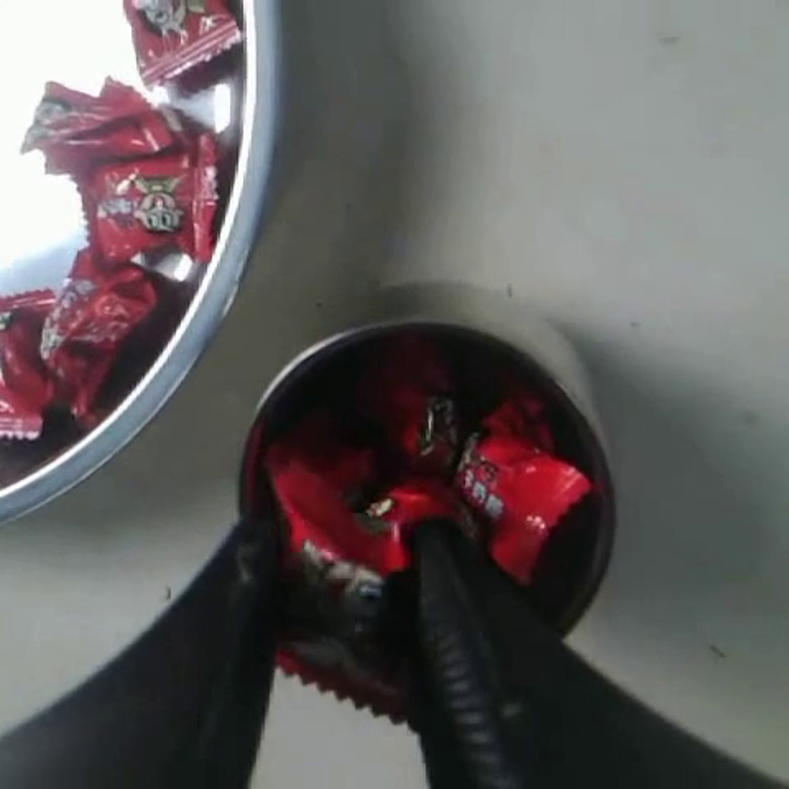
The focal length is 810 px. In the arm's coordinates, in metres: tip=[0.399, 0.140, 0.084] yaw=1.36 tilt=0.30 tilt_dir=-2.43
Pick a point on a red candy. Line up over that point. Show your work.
Red candy: pixel (337, 648)
Spot straight below the gripper: (348, 575)
Gap right in the picture ≈ 0.002 m
Gap up in the picture ≈ -0.003 m
Picture right, in the arm's axes = (cos(yaw), sin(yaw)) = (cos(1.36), sin(1.36)) = (0.209, 0.978)
Picture up, in the arm's axes = (-sin(yaw), cos(yaw)) = (-0.978, 0.209)
Move = gap right × picture right + gap up × picture up = 0.002 × (0.209, 0.978) + (-0.003) × (-0.978, 0.209) = (0.003, 0.001) m
Target = tip + move = (0.399, 0.140) + (0.003, 0.001) = (0.402, 0.141) m
Length of the move = √(0.003² + 0.001²) = 0.003 m
Lined up before the move (within 0.02 m)? 0.003 < 0.02, so yes
